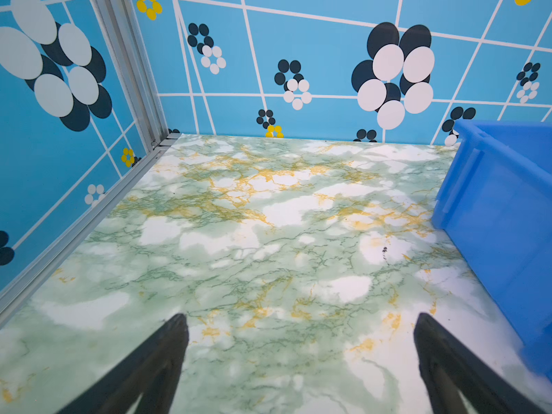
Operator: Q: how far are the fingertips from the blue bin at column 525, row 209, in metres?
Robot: about 0.194 metres
